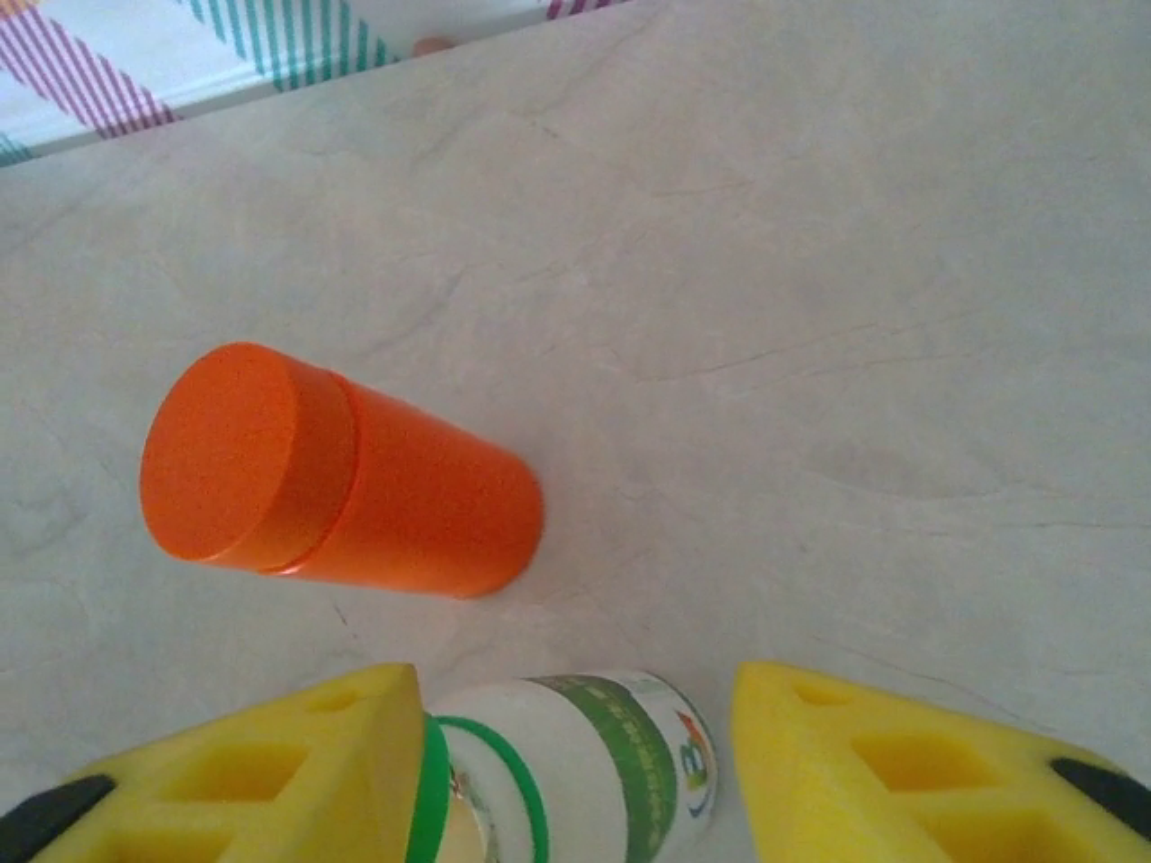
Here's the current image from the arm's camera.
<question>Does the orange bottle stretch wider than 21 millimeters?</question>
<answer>Yes</answer>
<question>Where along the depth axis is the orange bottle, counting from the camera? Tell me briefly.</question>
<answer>From the viewpoint of this photo, the orange bottle is 144 millimeters away.</answer>
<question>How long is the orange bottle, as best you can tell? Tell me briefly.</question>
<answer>The longest measurement of the orange bottle is around 116 millimeters.</answer>
